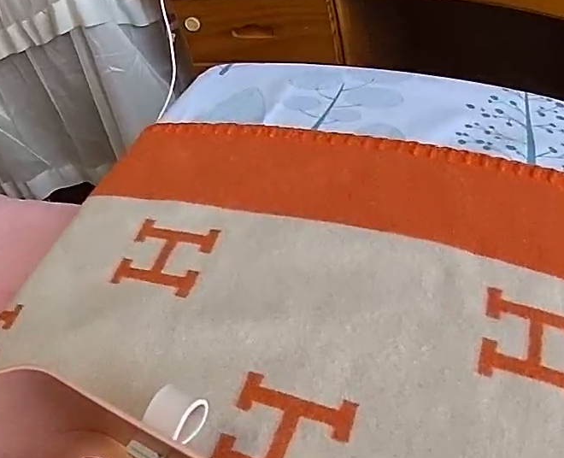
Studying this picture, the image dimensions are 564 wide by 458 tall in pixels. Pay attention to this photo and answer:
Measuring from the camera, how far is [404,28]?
0.903 meters

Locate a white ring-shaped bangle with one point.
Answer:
[182,419]

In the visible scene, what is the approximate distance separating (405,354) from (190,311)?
9.3 centimetres

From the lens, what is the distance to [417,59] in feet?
3.177

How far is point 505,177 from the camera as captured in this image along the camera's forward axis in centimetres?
25.8

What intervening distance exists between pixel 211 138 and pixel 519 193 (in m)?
0.181

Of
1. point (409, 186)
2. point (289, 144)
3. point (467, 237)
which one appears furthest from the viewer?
point (289, 144)

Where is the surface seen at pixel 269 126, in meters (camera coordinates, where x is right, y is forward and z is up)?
(-0.006, 0.319, 0.063)

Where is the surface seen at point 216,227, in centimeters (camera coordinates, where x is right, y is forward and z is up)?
(-3.2, 26.2, 0.1)

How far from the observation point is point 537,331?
192 mm

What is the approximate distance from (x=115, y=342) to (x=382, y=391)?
117mm

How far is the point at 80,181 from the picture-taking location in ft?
4.461

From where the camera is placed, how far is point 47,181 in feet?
4.467

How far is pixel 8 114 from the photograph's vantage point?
123.3cm

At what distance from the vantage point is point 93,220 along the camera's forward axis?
0.286m

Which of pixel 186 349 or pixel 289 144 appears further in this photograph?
pixel 289 144

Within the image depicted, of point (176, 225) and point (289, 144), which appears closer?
point (176, 225)

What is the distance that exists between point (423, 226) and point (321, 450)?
4.63 inches
